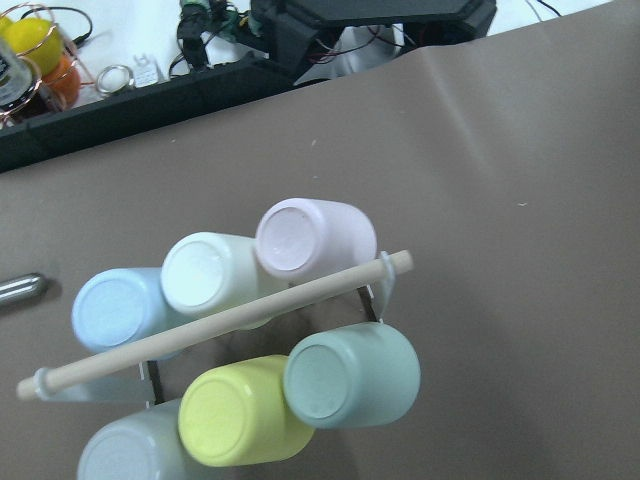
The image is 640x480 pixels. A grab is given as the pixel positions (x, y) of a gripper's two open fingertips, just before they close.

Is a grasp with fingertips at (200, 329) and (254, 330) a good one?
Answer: No

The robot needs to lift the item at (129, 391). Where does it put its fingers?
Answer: [[222, 304], [232, 357]]

